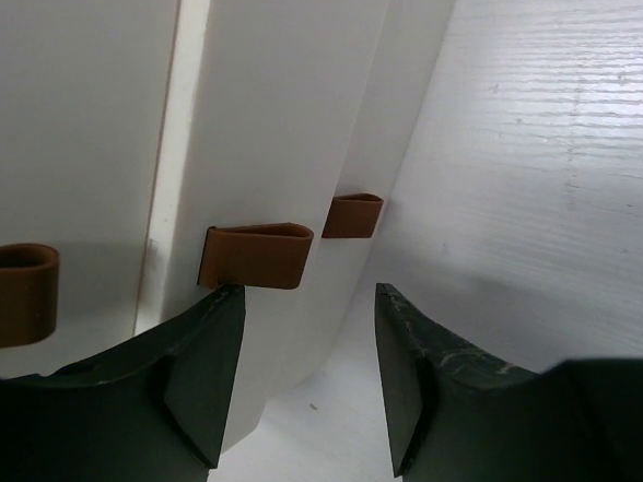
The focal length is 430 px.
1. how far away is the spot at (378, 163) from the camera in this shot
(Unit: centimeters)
approx. 21.6 centimeters
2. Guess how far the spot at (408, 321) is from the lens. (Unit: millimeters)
approx. 104 millimeters
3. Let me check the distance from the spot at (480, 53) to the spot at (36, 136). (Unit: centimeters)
approx. 19.0 centimeters
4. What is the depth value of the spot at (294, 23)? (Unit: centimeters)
approx. 12.5 centimeters
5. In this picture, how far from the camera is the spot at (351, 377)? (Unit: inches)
approx. 11.0 inches
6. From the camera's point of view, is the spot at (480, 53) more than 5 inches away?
yep
